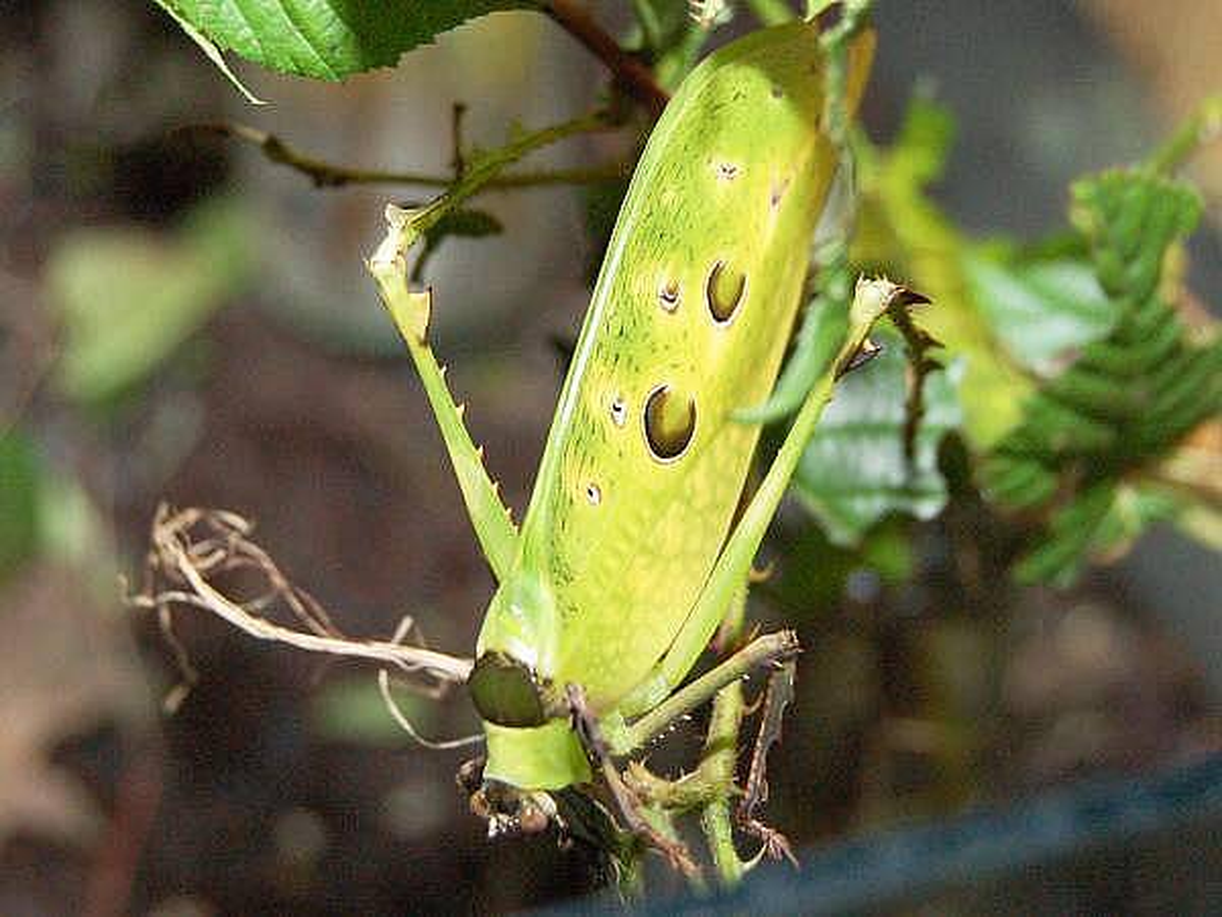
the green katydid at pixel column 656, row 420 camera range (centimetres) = 20.3
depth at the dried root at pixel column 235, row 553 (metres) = 0.255
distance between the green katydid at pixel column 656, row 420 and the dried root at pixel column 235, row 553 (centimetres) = 7.1
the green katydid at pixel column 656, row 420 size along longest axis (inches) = 3.0
